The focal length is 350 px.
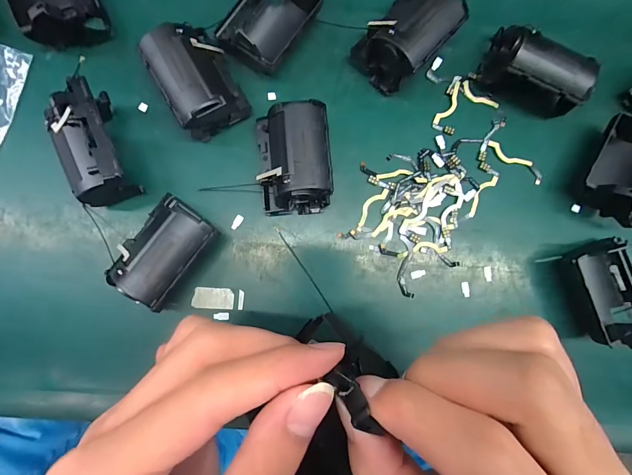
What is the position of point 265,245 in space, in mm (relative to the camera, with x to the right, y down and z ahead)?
(-37, 6, 257)

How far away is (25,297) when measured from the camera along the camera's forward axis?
245 mm

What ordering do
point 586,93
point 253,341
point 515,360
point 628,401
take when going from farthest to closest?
point 628,401, point 586,93, point 253,341, point 515,360

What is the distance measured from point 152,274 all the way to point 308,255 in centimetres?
10.5

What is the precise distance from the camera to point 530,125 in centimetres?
27.8

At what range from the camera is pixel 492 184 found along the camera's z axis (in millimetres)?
268

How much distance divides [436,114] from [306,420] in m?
0.24

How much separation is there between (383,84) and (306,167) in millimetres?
102

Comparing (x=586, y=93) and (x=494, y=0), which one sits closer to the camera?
(x=586, y=93)

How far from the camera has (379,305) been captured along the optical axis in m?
0.26

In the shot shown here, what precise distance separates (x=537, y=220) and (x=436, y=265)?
90 millimetres

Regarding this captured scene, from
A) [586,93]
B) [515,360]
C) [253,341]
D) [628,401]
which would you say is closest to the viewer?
[515,360]

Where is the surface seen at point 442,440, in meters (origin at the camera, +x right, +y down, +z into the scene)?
(0.036, 0.057, 0.097)

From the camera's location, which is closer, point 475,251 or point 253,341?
point 253,341

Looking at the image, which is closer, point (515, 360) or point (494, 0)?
point (515, 360)

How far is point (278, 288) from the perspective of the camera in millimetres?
255

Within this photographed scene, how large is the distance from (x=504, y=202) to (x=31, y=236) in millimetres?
353

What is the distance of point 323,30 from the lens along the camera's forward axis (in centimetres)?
27.3

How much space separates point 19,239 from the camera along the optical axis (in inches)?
9.72

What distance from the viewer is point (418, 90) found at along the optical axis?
0.27 meters

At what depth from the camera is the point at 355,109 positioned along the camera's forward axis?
10.60 inches

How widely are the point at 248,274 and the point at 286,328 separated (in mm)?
48

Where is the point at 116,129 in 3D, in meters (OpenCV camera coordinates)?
(-0.146, -0.079, 0.253)
